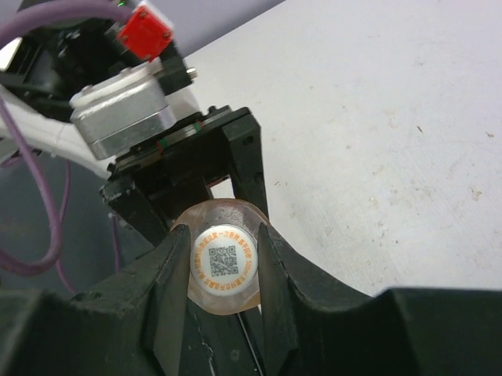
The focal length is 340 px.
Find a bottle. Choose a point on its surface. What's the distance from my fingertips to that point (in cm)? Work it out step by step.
Where the fingertips would meet: at (222, 229), depth ~ 14.9 cm
Bottle: at (223, 219), depth ~ 15.6 cm
Forward = object depth - fingertip depth = 15.6 - 14.9 = 0.7 cm
Right of the fingertips ~ 0.0 cm
Down from the fingertips ~ -0.3 cm
Total distance = sqrt(forward**2 + right**2 + down**2) = sqrt(0.7**2 + 0.0**2 + (-0.3)**2) = 0.8 cm
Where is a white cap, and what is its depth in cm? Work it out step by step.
Pixel: (223, 254)
Opposite edges: (224, 225), (224, 295)
Size in pixels = 295 - 225 = 70 px
Physical size ~ 2.9 cm
Depth = focal length * physical size / size in pixels = 340 * 2.9 / 70 = 14.1 cm
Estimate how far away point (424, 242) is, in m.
0.474
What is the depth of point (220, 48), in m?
0.718
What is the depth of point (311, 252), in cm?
51.7
